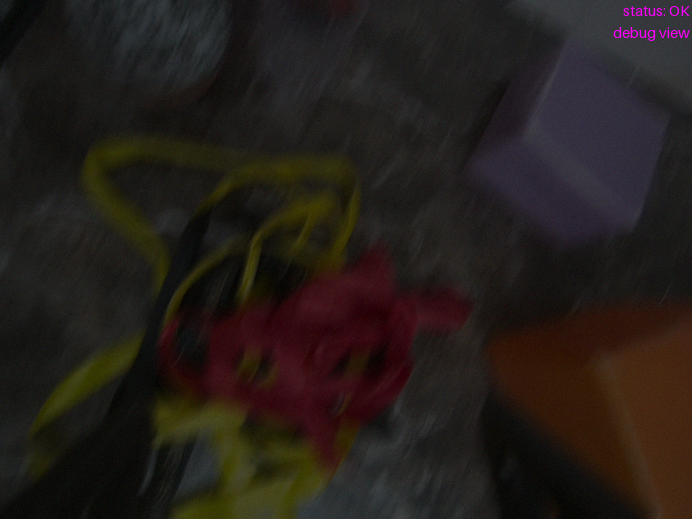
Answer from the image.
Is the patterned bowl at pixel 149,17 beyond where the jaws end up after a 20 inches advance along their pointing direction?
No.
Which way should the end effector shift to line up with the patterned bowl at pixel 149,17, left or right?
left
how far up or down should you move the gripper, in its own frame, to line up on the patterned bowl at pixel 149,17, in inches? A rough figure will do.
up by 4
